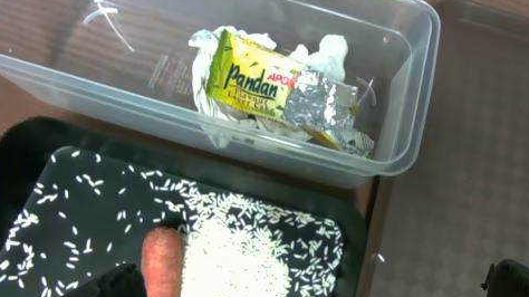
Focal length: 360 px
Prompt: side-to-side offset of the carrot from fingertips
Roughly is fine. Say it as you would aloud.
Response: Left by eleven centimetres.

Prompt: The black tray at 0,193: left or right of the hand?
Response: Left.

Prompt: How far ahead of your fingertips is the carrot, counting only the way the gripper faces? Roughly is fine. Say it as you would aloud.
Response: Thirteen centimetres.

